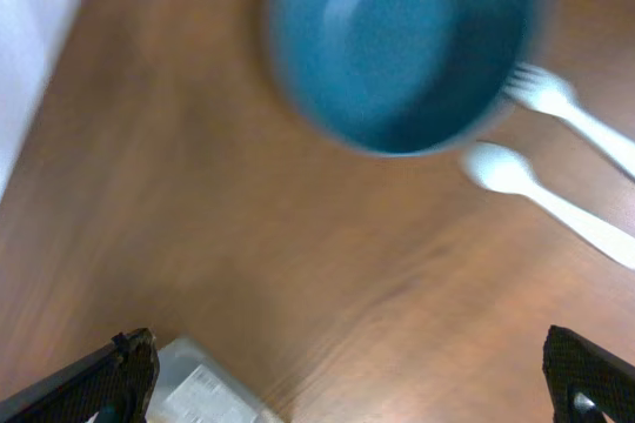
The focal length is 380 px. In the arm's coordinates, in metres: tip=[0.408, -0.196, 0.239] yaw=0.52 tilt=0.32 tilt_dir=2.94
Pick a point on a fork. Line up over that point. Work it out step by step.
Fork: pixel (539, 89)
Going straight down, the gripper lands at: (412, 191)
Error right in the picture ~ 0.090 m
Error up in the picture ~ 0.081 m
Picture right, in the arm's axes = (cos(yaw), sin(yaw)) = (cos(0.52), sin(0.52)) = (0.868, 0.497)
Picture up, in the arm's axes = (-sin(yaw), cos(yaw)) = (-0.497, 0.868)
Move = error right * picture right + error up * picture up = 0.090 * (0.868, 0.497) + 0.081 * (-0.497, 0.868) = (0.038, 0.115) m
Goal = tip + move = (0.408, -0.196) + (0.038, 0.115) = (0.446, -0.081) m
Length of the move = sqrt(0.038**2 + 0.115**2) = 0.121 m
Lined up already (within 0.02 m)? 0.121 >= 0.02, so no
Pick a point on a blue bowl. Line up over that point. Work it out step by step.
Blue bowl: pixel (393, 66)
Going straight down, the gripper lands at: (412, 191)
Error right in the picture ~ -0.019 m
Error up in the picture ~ 0.101 m
Picture right, in the arm's axes = (cos(yaw), sin(yaw)) = (cos(0.52), sin(0.52)) = (0.868, 0.497)
Picture up, in the arm's axes = (-sin(yaw), cos(yaw)) = (-0.497, 0.868)
Move = error right * picture right + error up * picture up = -0.019 * (0.868, 0.497) + 0.101 * (-0.497, 0.868) = (-0.067, 0.078) m
Goal = tip + move = (0.408, -0.196) + (-0.067, 0.078) = (0.341, -0.118) m
Length of the move = sqrt((-0.067)**2 + 0.078**2) = 0.103 m
Lined up already (within 0.02 m)? 0.103 >= 0.02, so no
